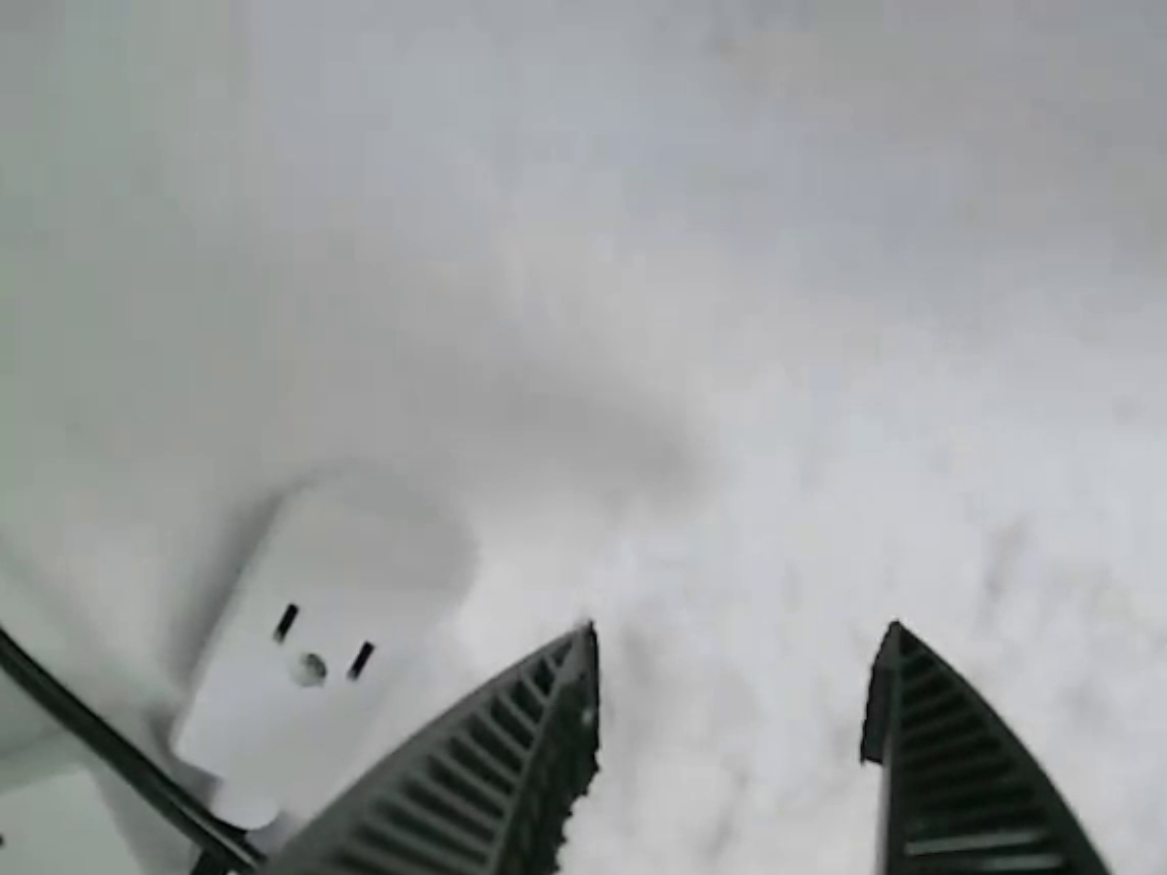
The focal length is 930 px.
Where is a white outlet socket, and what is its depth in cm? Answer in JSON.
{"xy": [342, 593], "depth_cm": 13.4}
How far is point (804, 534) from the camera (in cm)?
14.8
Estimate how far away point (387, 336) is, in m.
0.138
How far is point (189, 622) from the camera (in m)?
0.148
